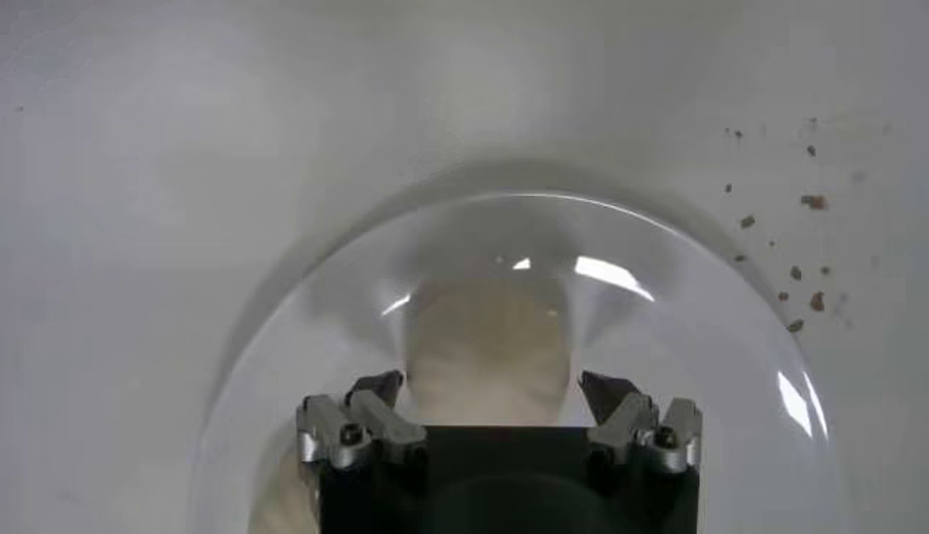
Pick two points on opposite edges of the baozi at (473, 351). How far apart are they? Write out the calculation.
Real size ~ 8.2 cm
Opposite edges: (407, 351), (566, 351)
Size in the image = 566 - 407 = 159 px
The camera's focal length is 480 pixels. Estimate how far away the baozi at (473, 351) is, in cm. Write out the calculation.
Depth = focal length * real size / size in the image = 480 * 8.2 / 159 = 24.8 cm
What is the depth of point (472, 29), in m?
0.258
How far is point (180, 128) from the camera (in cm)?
24.8
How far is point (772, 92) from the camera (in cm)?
26.7
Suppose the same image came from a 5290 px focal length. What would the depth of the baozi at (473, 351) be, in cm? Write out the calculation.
Depth = focal length * real size / size in the image = 5290 * 8.2 / 159 = 272.8 cm
